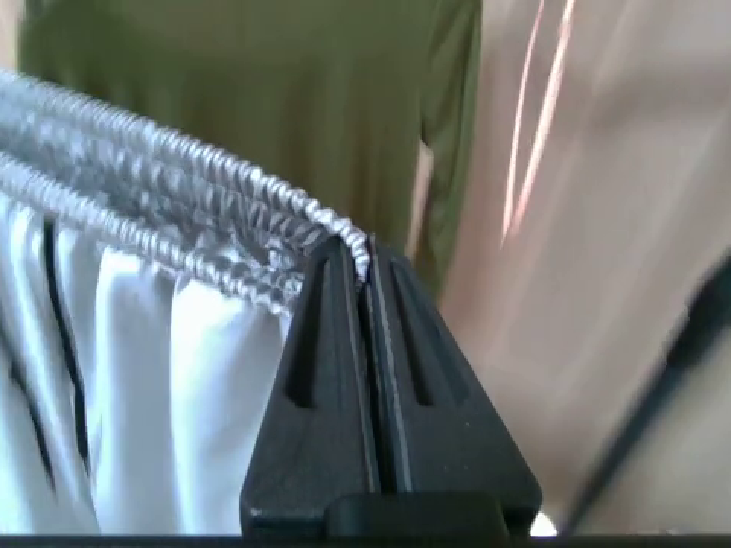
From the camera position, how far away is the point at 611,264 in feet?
2.069

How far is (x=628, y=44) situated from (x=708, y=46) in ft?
0.212

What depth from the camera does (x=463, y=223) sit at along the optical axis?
2.200 ft

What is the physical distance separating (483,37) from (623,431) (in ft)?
1.920

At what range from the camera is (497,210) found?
0.644 metres

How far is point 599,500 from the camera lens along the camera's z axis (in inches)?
33.21

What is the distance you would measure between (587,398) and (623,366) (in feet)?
0.254

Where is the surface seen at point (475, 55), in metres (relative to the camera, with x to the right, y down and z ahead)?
(0.118, -0.237, 0.551)

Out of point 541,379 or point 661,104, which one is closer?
point 661,104

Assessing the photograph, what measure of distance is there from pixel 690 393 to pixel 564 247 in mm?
259

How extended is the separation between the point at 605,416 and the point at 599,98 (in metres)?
0.457

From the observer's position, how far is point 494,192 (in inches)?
24.90

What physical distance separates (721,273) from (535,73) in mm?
301

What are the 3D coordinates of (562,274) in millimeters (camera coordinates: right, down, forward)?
(250, 1, 660)

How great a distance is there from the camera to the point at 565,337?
708 mm

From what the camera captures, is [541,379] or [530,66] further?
[541,379]

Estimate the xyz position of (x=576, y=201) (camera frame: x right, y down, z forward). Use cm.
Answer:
(24.5, -8.4, 60.5)

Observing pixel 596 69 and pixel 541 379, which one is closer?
pixel 596 69

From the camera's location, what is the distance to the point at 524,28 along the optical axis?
0.524 m

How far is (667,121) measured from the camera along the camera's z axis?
0.528 meters

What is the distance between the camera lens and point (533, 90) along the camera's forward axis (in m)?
0.554
